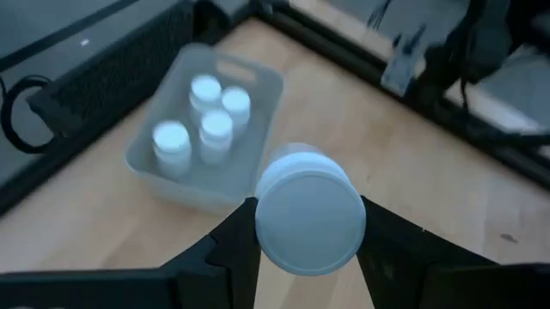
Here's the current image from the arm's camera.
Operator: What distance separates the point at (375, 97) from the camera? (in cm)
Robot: 50 cm
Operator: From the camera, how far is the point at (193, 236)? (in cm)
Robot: 32 cm
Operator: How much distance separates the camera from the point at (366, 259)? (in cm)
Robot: 9 cm
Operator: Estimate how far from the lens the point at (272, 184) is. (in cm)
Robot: 9 cm
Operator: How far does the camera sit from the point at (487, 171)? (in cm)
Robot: 48 cm
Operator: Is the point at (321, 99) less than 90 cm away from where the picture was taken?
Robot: yes
